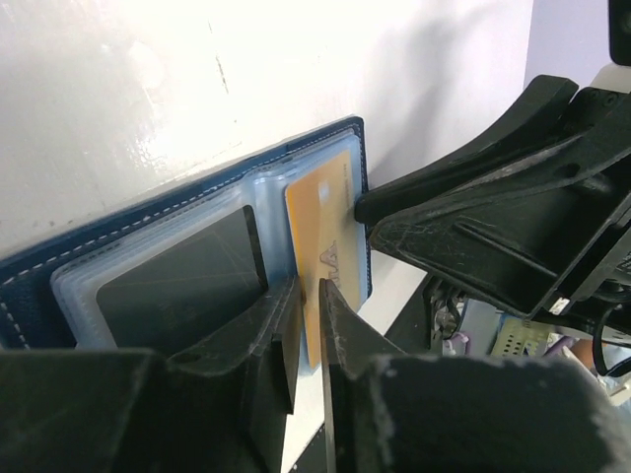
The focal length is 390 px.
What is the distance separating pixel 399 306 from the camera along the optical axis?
0.287 metres

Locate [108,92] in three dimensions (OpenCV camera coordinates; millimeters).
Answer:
(-51, -36, 93)

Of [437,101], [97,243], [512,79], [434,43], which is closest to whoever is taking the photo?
[97,243]

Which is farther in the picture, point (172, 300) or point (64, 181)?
point (172, 300)

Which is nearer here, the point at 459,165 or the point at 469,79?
the point at 459,165

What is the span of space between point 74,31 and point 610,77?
215 mm

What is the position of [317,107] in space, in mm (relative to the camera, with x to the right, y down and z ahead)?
(-1, -55, 161)

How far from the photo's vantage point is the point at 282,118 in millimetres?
144

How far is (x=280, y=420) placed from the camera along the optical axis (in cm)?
10.4

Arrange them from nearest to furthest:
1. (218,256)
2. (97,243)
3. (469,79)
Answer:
1. (97,243)
2. (218,256)
3. (469,79)

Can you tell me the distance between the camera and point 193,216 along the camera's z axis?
0.116 metres

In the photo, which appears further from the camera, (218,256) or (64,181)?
(218,256)

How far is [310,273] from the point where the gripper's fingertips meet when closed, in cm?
1.2

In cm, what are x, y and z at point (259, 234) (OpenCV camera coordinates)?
(-2.1, -0.2, 13.8)

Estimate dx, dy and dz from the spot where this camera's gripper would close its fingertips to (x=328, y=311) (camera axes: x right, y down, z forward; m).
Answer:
(0.007, 0.003, -0.047)

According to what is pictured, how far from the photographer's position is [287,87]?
14.3cm

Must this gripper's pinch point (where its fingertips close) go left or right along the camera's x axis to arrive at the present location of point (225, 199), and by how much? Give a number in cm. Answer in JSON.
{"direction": "left", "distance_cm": 2.6}

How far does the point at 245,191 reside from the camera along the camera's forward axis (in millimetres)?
130

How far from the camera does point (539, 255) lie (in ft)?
0.556

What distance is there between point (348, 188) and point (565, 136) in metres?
0.110

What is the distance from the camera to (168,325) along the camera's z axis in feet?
0.376

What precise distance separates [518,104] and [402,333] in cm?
18.0

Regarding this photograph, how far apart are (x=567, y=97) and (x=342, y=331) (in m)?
0.173

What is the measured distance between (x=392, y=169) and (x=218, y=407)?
0.200 m

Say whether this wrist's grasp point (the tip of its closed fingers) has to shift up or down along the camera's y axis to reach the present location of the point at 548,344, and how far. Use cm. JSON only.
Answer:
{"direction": "down", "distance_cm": 17.8}

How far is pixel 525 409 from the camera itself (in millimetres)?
30

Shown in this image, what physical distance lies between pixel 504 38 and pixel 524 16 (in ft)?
0.310
